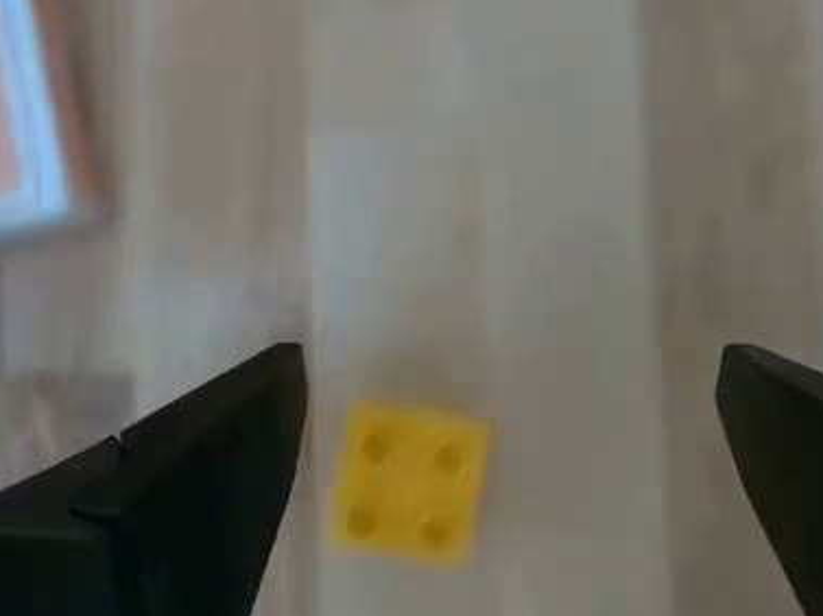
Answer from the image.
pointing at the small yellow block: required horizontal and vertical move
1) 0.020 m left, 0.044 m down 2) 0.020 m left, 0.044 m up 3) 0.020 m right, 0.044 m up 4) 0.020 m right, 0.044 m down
1)
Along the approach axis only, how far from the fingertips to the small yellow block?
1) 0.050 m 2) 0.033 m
2)
